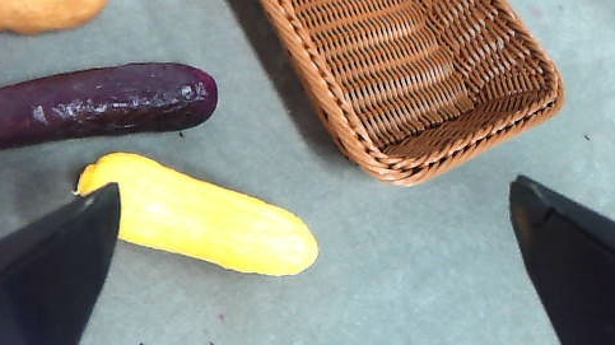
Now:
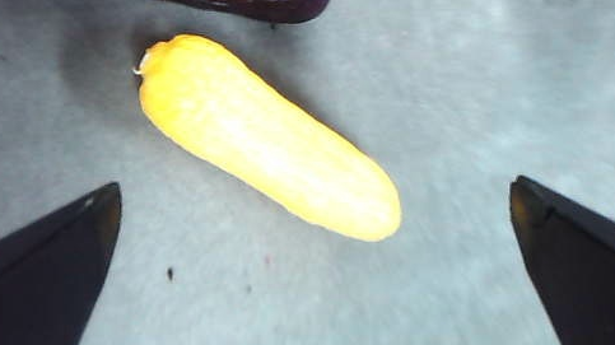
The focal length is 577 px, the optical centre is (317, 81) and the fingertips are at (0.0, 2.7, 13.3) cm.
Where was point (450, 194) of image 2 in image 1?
[362, 224]
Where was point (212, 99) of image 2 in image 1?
[136, 193]
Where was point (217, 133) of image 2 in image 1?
[146, 217]
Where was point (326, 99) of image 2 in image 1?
[239, 178]
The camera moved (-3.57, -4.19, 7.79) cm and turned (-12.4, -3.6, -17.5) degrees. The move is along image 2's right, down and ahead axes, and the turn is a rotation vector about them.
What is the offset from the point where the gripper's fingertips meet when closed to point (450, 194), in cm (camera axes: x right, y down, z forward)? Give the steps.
In image 1: (362, 224)
Lens distortion: small
Corrected for the turn = (362, 224) rotated by (12.4, 3.6, 17.5) degrees = (371, 111)
Shift in y = 111 - 194 = -83 px
Pixels from centre = 111 - 81 = 30 px
Depth = (focal length * move down - pixels from centre * move ahead) / shift = (577 * (-4.19) - 30 * 7.79) / (-83) = (-2417.63 - 233.7) / (-83) = -2651.33 / (-83) = 31.9 cm
Right of the camera = (x - centre x) * depth / focal length = (450 - 317) * 31.9 / 577 = 7.4 cm
Down from the camera = (y - centre y) * depth / focal length = (194 - 81) * 31.9 / 577 = 6.2 cm
Offset = (right, down, depth) - fingertips = (7.4, 6.2, 31.9) - (0.0, 2.7, 13.3) = (7.4, 3.5, 18.6) cm
Would closing now pinch that exact spot? no
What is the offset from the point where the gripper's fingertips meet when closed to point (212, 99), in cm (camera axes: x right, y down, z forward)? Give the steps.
In image 1: (136, 193)
Lens distortion: small
Corrected for the turn = (136, 193) rotated by (12.4, 3.6, 17.5) degrees = (170, 15)
Shift in y = 15 - 99 = -84 px
Pixels from centre = 15 - 81 = -66 px
Depth = (focal length * move down - pixels from centre * move ahead) / shift = (577 * (-4.19) - (-66) * 7.79) / (-84) = (-2417.63 - (-514.14)) / (-84) = -1903.49 / (-84) = 22.7 cm
Right of the camera = (x - centre x) * depth / focal length = (212 - 317) * 22.7 / 577 = -4.1 cm
Down from the camera = (y - centre y) * depth / focal length = (99 - 81) * 22.7 / 577 = 0.7 cm
Offset = (right, down, depth) - fingertips = (-4.1, 0.7, 22.7) - (0.0, 2.7, 13.3) = (-4.1, -2.0, 9.4) cm
Would closing now pinch that exact spot? no
